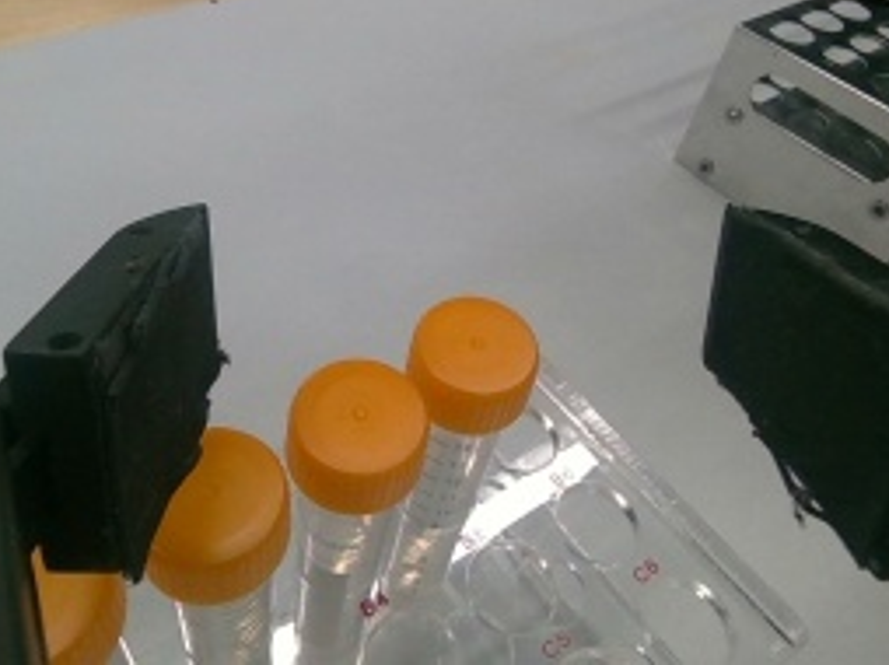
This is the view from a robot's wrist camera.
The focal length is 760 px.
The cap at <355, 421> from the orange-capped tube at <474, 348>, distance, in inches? 0.9 in.
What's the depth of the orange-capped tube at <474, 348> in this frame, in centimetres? 12.2 cm.
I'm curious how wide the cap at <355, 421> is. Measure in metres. 0.019 m.
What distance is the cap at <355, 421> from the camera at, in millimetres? 109 mm.
